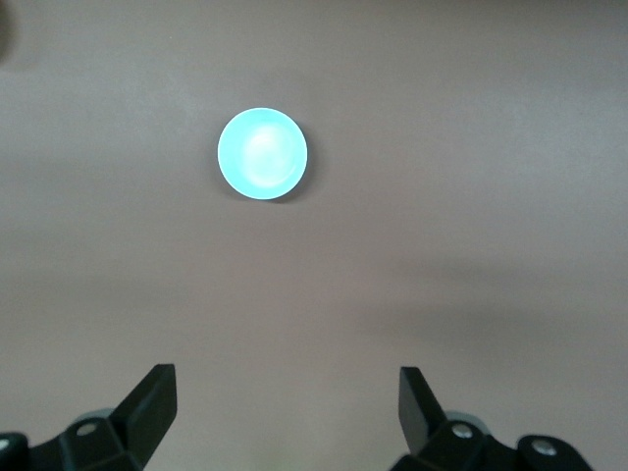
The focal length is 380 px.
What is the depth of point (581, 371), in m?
0.58
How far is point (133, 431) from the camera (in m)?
0.12
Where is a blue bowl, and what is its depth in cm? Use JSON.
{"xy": [262, 155], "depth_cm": 53.7}
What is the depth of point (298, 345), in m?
0.58
